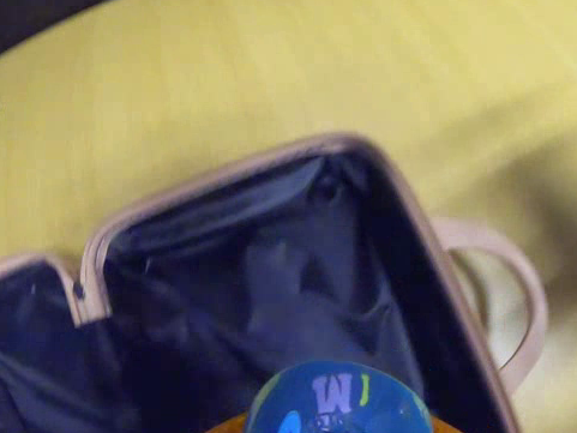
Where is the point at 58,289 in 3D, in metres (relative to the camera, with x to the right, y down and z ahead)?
(-0.186, 0.063, 0.263)

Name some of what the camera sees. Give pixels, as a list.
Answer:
- open suitcase [238,299]

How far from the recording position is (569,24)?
368mm

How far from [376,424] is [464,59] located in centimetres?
41.4

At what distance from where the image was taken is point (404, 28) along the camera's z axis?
37.1 centimetres

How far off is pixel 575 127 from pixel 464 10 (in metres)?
0.209

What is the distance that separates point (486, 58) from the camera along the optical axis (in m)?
0.357

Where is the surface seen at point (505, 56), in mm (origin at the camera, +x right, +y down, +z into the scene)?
(242, -215, 356)

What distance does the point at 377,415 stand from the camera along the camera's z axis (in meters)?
0.083

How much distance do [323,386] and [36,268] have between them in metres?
0.278

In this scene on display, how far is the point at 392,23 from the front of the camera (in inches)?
14.71

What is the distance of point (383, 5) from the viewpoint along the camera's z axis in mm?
380

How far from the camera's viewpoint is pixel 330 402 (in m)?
0.086

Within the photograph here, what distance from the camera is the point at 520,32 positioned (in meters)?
0.361
